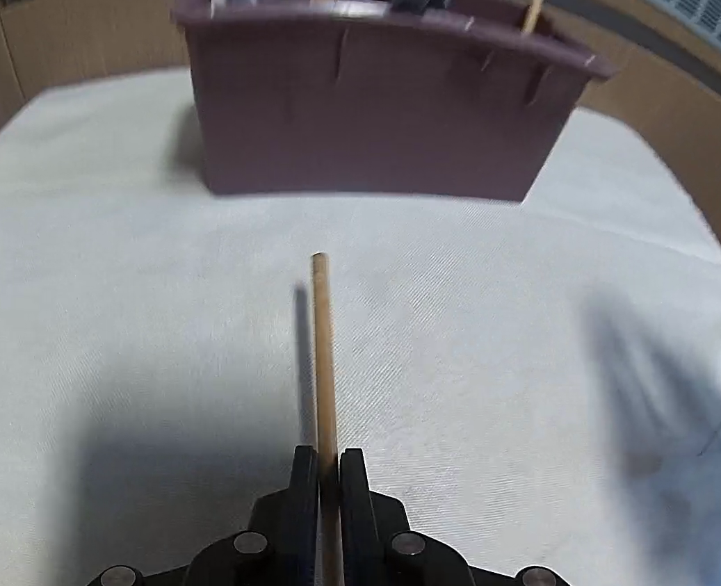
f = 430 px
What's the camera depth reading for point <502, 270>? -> 0.204 meters.
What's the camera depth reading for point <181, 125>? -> 0.245 meters.
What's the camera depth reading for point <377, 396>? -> 0.154 meters.
